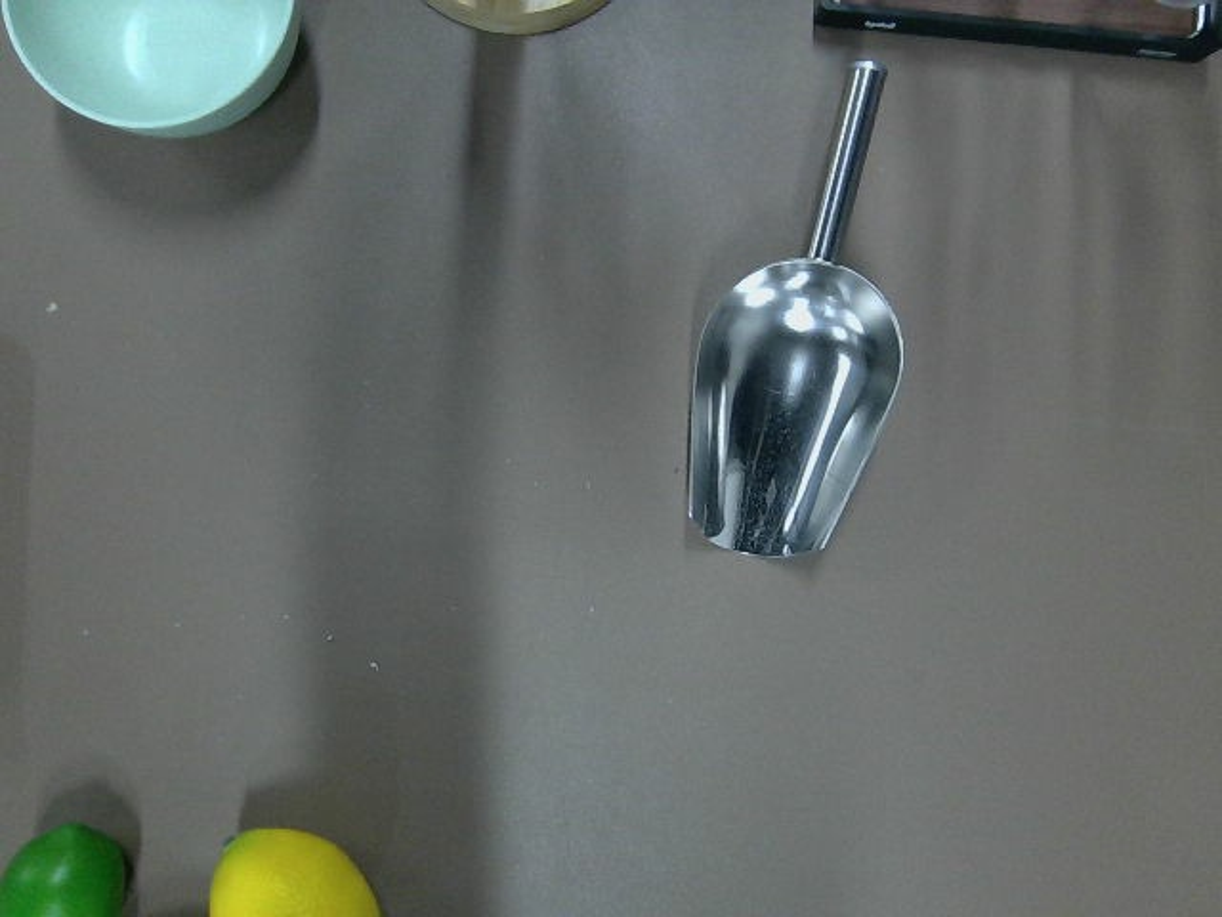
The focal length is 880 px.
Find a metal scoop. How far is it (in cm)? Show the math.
Position in the image: (799, 358)
Edges: (741, 282), (902, 346)
Apparent span = √((902 - 741)² + (346 - 282)²) = 173 px
Actual span ≈ 8.4 cm
Distance = focal length · actual span / apparent span = 880 · 8.4 / 173 = 42.7 cm
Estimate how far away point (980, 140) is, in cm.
46.9
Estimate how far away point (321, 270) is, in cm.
45.8
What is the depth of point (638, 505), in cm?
45.8
